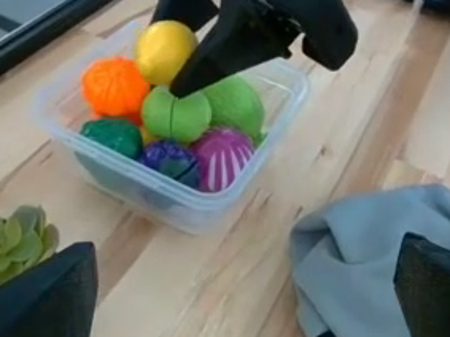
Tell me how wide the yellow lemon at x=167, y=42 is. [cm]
roughly 3.4cm
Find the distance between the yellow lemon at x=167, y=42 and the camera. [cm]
Close to 33.2cm.
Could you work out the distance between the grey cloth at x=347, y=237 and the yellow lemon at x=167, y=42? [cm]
Just about 17.2cm.
